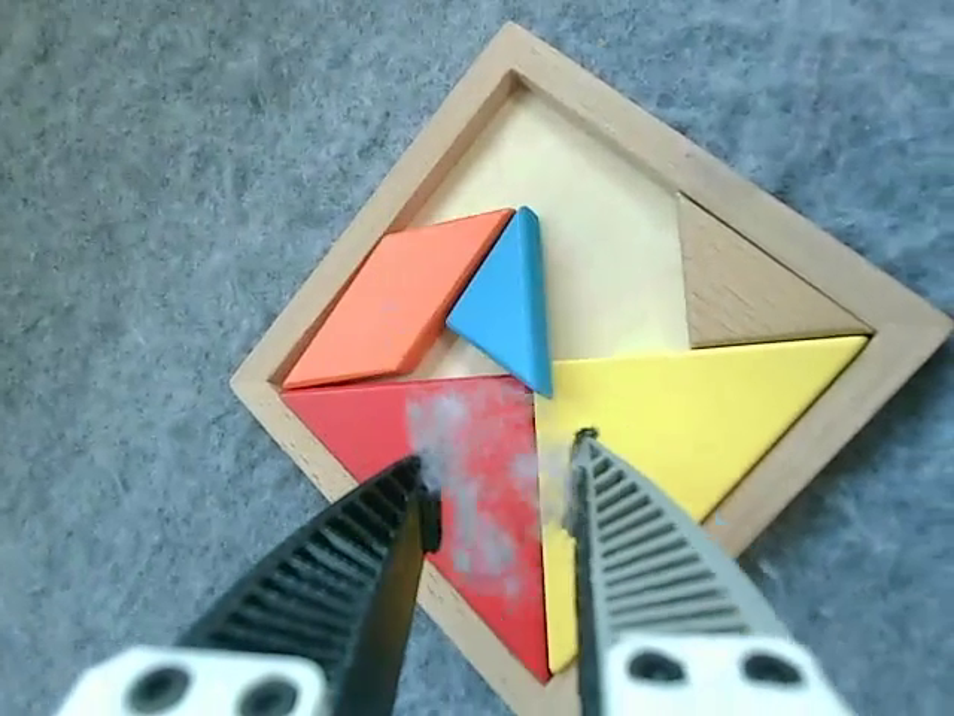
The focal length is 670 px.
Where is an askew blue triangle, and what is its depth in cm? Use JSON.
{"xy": [507, 306], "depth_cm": 15.2}
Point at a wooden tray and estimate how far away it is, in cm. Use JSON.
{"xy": [388, 221], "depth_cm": 17.1}
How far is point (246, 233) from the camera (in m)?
0.196
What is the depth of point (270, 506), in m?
0.183
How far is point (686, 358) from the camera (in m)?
0.141
